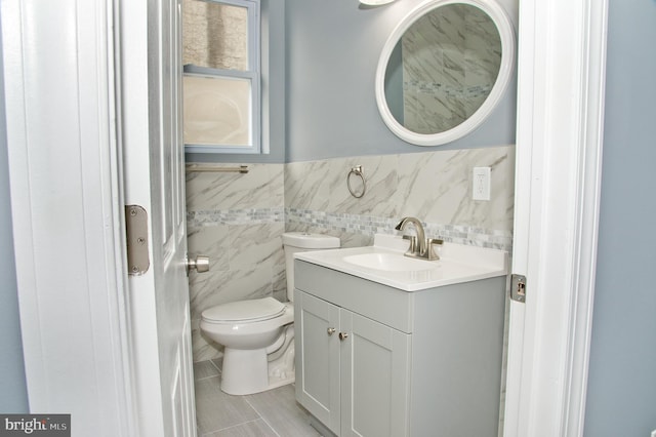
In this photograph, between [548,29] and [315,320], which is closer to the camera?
[548,29]

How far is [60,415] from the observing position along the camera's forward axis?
48cm

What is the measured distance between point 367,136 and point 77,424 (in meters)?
2.05

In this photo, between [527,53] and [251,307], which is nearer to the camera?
[527,53]

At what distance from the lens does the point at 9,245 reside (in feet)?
1.48

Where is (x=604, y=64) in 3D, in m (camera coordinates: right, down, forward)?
(0.62, -0.35, 0.97)

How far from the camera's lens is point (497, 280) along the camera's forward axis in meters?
1.64

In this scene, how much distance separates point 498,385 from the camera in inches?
65.6

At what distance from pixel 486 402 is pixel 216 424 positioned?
1.34 m

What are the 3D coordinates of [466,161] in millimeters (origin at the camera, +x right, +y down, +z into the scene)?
(574, -235, 1793)

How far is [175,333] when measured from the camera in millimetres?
815

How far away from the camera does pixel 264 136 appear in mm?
3145

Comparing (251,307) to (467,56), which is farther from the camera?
(251,307)

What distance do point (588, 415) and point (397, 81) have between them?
1.63m

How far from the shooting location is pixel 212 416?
2.28 metres

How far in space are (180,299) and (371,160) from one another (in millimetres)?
1527

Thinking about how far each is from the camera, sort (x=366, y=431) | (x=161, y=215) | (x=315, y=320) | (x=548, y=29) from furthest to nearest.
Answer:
(x=315, y=320) > (x=366, y=431) > (x=548, y=29) > (x=161, y=215)

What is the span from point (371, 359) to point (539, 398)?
0.67 m

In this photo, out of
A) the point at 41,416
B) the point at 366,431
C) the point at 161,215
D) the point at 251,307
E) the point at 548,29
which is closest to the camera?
the point at 41,416

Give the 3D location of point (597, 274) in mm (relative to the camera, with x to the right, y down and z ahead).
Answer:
(655, 136, 1055)

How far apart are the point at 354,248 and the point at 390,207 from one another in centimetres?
28

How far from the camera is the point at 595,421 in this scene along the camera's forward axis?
1108 millimetres

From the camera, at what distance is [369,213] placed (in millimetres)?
2352
